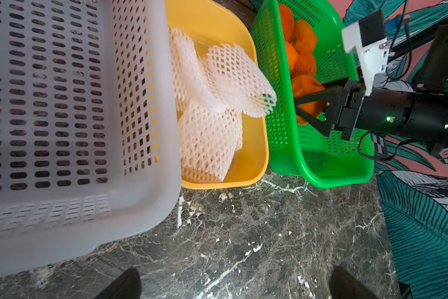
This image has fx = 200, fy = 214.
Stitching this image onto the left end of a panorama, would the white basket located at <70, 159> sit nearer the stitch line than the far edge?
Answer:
no
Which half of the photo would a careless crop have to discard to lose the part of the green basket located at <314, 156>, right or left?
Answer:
right
